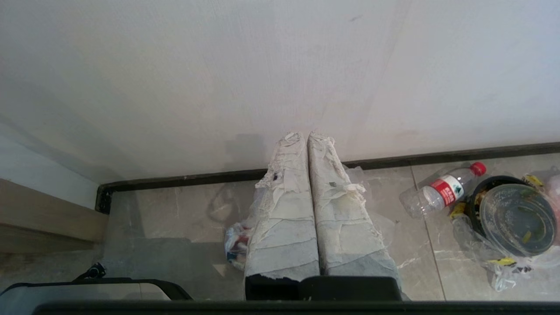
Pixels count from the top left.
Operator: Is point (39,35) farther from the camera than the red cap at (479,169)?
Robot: No.
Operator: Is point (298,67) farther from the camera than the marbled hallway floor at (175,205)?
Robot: No.
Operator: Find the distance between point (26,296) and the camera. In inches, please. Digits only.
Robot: 17
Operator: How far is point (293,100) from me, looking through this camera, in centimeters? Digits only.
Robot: 47
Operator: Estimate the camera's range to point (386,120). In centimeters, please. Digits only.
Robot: 54
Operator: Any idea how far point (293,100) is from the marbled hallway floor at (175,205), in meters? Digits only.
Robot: 0.45
